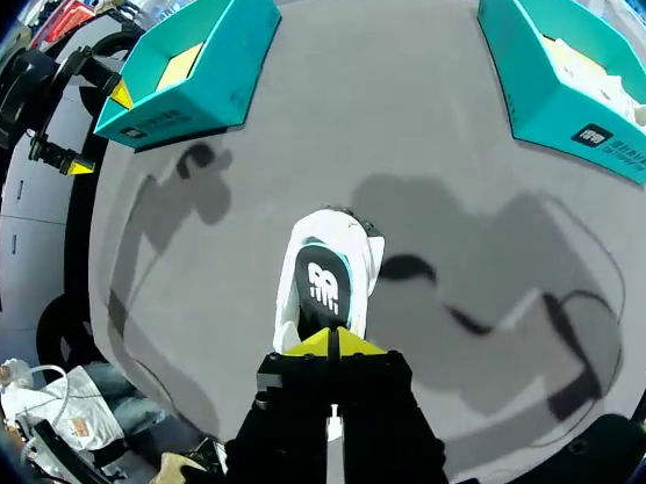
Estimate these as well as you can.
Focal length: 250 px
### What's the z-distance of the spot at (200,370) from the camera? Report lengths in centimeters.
~35.9 cm.

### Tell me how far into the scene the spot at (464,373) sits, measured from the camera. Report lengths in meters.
~0.246 m.

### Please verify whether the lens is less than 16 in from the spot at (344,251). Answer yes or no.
Yes.

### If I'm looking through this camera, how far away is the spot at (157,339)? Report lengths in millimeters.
~396 mm.

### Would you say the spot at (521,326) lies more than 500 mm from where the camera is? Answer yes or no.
No.

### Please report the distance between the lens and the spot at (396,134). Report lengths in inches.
~11.4 in.

